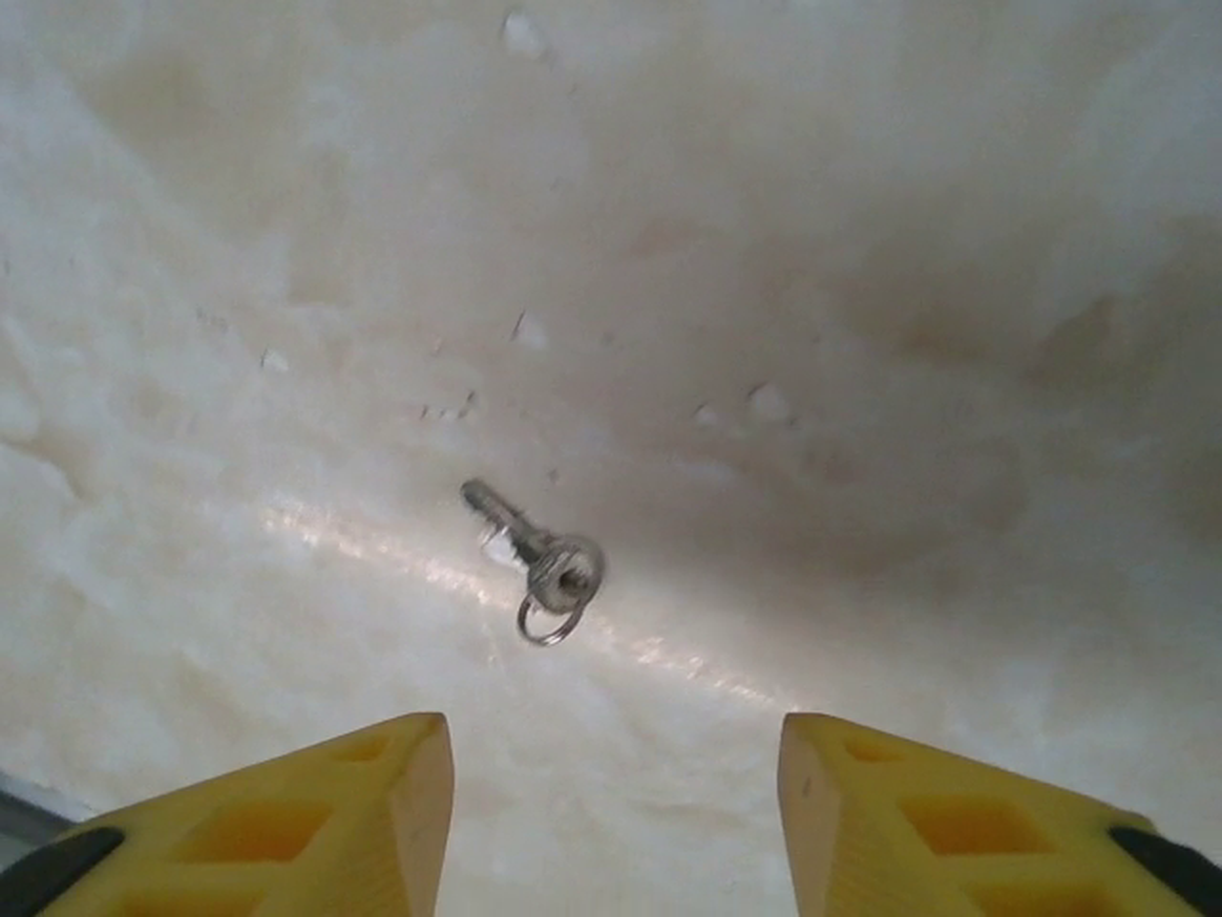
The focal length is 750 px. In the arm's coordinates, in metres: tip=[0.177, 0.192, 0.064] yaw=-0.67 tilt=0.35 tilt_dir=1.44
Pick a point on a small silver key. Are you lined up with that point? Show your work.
Small silver key: pixel (541, 554)
Spot straight below the gripper: (667, 602)
Offset right in the picture ≈ -0.025 m
Offset up in the picture ≈ 0.009 m
Picture right, in the arm's axes = (cos(yaw), sin(yaw)) = (cos(-0.67), sin(-0.67)) = (0.784, -0.621)
Picture up, in the arm's axes = (-sin(yaw), cos(yaw)) = (0.621, 0.784)
Move = offset right × picture right + offset up × picture up = -0.025 × (0.784, -0.621) + 0.009 × (0.621, 0.784) = (-0.014, 0.023) m
New position = tip + move = (0.177, 0.192) + (-0.014, 0.023) = (0.163, 0.215) m
Length of the move = √((-0.014)² + 0.023²) = 0.027 m
Lined up (within 0.02 m)? 0.027 ≥ 0.02, so no
